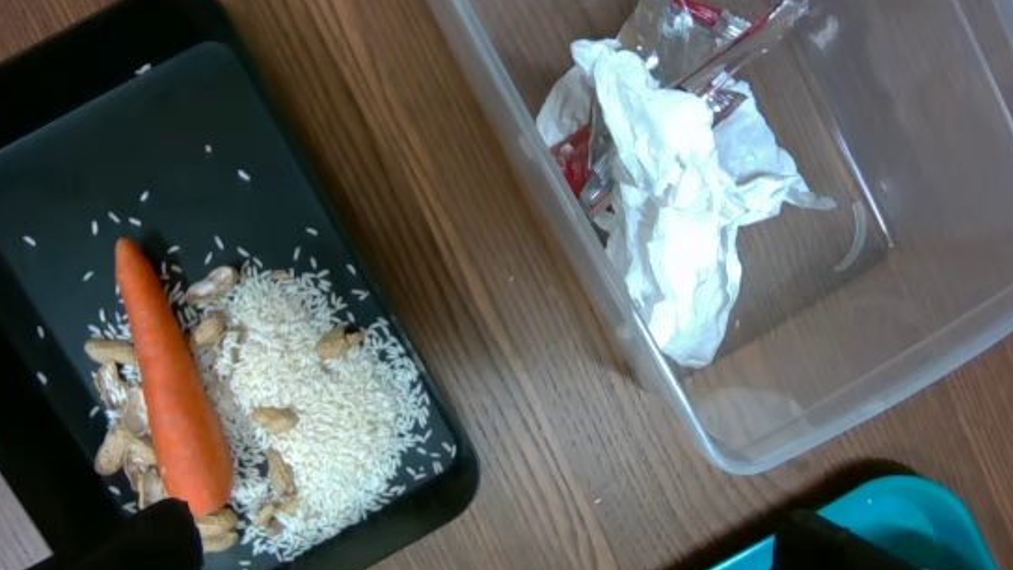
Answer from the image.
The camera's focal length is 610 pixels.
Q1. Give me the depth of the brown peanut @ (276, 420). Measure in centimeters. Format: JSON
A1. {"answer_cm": 29.9}

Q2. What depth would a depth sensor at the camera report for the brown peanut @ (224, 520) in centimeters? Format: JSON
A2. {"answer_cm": 29.6}

